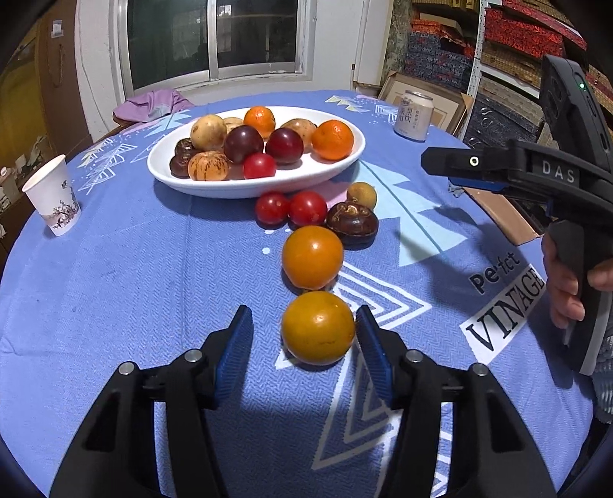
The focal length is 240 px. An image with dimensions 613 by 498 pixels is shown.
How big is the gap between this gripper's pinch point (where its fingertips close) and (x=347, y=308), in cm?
3.1

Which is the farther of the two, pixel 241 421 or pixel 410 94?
pixel 410 94

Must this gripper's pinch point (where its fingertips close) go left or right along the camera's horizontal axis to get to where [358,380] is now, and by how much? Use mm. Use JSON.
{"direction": "right", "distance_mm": 30}

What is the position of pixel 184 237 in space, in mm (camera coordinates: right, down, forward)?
(-98, -12, 177)

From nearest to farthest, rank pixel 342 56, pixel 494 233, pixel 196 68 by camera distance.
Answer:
pixel 494 233
pixel 196 68
pixel 342 56

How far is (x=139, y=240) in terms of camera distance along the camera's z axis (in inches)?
6.75

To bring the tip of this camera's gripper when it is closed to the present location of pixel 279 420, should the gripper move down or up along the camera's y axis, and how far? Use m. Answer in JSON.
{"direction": "down", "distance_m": 0.050}

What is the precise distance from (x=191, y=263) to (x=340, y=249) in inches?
4.18

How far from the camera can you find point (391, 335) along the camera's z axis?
0.09 metres

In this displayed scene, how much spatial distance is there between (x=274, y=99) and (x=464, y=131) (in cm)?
108.5

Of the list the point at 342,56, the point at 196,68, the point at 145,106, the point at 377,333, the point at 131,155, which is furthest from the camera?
the point at 342,56

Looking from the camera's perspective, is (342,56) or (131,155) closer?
(131,155)

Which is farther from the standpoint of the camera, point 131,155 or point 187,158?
point 131,155

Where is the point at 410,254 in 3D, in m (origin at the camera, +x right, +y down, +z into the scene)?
(0.086, 0.002, 0.175)

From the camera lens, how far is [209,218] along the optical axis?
193 millimetres

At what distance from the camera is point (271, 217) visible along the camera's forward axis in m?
0.18

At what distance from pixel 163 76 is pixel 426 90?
1551 mm

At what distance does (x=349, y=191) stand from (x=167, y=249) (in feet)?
0.53

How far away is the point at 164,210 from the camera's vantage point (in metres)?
0.20

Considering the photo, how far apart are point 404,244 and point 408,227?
2.5cm

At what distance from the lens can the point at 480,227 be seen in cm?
20.4

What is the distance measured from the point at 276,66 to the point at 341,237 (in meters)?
1.52

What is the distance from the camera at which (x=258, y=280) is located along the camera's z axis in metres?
0.15

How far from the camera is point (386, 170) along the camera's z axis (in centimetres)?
26.7

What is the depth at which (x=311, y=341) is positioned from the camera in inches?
3.87

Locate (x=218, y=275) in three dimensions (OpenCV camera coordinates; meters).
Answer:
(-0.058, 0.016, 0.155)

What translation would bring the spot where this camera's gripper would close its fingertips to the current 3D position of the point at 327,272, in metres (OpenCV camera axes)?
(0.015, -0.023, 0.005)
